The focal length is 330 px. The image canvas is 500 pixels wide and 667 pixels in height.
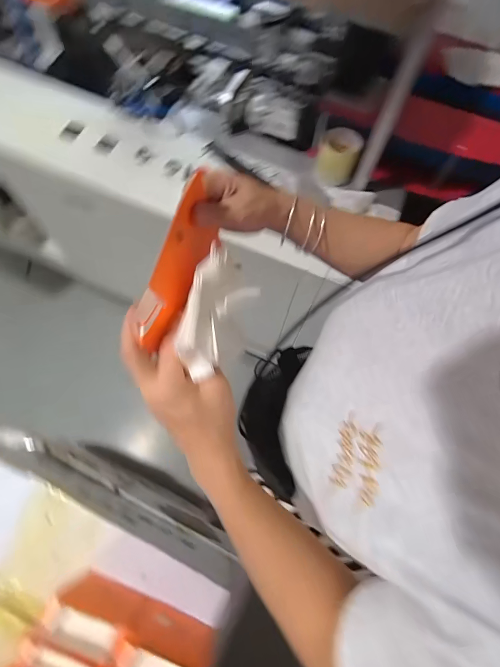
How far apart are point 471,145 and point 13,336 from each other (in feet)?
6.005

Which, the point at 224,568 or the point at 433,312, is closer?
the point at 433,312

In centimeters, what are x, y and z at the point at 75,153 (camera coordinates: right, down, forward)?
(-44.5, -45.9, 85.0)

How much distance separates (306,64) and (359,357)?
2.696 ft

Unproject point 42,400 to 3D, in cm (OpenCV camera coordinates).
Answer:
(-98.3, 31.8, 157.9)

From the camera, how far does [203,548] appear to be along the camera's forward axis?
0.725 meters

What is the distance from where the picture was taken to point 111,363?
1778 millimetres

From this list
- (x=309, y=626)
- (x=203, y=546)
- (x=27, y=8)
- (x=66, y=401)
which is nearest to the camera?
(x=309, y=626)

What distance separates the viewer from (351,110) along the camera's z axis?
29.80 inches

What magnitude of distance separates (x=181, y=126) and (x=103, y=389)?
1356 millimetres

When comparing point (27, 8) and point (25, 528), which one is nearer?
point (25, 528)

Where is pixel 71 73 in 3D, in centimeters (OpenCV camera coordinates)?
(-55.0, -80.1, 102.8)

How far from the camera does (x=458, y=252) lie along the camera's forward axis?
0.790 ft

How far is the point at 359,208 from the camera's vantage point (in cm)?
74.1

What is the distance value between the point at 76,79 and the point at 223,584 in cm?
140.8

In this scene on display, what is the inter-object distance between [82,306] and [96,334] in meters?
0.164

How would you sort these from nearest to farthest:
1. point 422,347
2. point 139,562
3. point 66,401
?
point 422,347 < point 139,562 < point 66,401

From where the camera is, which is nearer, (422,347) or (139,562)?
(422,347)

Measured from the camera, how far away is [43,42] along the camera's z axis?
97.0cm

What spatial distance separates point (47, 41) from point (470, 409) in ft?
4.548

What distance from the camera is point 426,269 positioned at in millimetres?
256

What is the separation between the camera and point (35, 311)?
1503mm

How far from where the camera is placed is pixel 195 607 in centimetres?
57.0
